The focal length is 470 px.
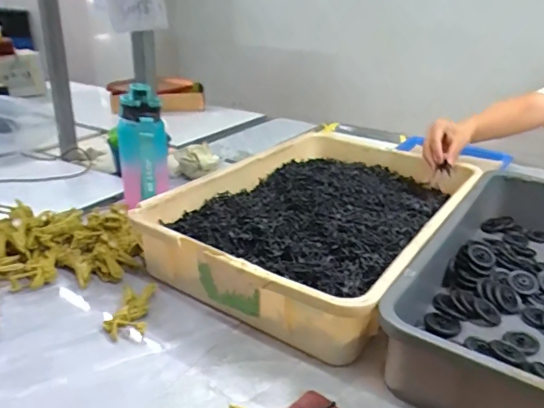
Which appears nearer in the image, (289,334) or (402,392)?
(402,392)

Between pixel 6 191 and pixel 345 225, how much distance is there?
2.256ft

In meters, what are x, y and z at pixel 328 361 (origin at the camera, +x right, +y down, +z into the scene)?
(0.063, 0.174, 0.520)

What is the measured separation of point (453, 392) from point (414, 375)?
3.8 centimetres

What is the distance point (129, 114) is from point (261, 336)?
43.2 cm

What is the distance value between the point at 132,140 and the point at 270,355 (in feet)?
1.468

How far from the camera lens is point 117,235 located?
71.1 centimetres

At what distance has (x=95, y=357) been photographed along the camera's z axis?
0.524 m

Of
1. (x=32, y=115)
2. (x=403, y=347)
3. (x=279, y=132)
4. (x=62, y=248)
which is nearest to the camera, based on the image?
(x=403, y=347)

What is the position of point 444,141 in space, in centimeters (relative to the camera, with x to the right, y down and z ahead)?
(29.8, -10.9, 81.8)

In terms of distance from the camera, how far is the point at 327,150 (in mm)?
956

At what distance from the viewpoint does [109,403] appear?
0.472 metres

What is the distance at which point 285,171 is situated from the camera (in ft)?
2.876

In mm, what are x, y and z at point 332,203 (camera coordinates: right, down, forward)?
(95, -1, 741)

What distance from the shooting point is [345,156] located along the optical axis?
960 millimetres

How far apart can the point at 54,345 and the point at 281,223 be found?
0.338 meters

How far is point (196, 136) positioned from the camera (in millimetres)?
1258

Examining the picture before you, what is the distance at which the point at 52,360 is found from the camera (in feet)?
1.671

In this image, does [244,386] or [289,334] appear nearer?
[244,386]

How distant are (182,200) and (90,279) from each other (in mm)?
168

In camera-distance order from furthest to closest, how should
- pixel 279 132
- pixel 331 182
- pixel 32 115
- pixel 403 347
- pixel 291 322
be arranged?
pixel 279 132
pixel 32 115
pixel 331 182
pixel 291 322
pixel 403 347

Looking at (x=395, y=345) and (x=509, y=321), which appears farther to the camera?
(x=509, y=321)

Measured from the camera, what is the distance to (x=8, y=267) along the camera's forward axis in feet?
2.118
